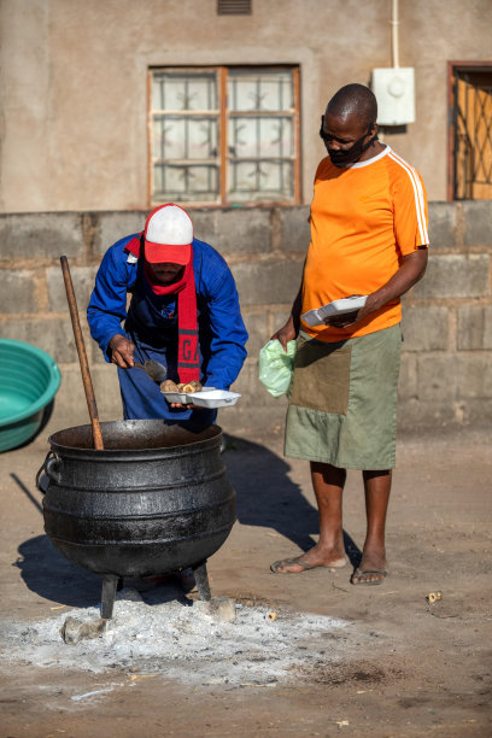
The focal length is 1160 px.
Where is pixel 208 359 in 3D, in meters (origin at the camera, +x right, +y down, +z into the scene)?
(-0.17, -0.04, 5.16)

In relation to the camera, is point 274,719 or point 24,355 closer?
point 274,719

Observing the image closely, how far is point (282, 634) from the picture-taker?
4.67 metres

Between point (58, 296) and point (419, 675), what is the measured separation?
15.5 ft

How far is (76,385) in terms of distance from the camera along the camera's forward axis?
834 centimetres

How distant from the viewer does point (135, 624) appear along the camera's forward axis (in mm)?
4668

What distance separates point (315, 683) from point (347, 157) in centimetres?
225

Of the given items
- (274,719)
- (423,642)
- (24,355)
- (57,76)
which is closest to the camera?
(274,719)

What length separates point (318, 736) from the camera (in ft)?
12.4

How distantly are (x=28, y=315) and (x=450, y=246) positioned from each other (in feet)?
10.1

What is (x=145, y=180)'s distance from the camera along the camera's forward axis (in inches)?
445

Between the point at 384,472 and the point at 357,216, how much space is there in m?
1.20

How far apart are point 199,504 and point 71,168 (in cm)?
741

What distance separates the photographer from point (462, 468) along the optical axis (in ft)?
24.9

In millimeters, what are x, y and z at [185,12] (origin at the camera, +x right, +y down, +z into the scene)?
(-584, -3415, 11117)

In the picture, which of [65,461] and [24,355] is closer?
[65,461]

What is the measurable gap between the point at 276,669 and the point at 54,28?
837 cm

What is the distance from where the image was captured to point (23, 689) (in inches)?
164

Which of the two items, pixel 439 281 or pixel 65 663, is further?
pixel 439 281

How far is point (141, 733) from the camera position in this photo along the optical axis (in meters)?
3.80

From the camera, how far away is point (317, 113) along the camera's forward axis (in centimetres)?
1119

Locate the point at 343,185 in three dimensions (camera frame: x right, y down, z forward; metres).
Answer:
(0.43, -0.82, 5.15)

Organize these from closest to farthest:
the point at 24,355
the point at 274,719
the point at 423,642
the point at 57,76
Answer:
1. the point at 274,719
2. the point at 423,642
3. the point at 24,355
4. the point at 57,76
